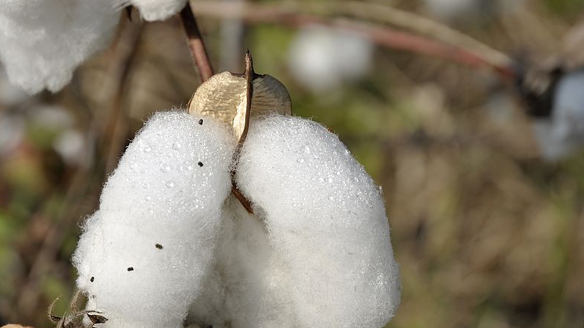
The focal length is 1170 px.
When the white cotton fiber located at column 154, row 232 and the blurred cotton boll in background located at column 328, row 58 are compared by distance to the camera, the closer is the white cotton fiber.
The physical width of the blurred cotton boll in background located at column 328, row 58 comes out to 5.6 centimetres.
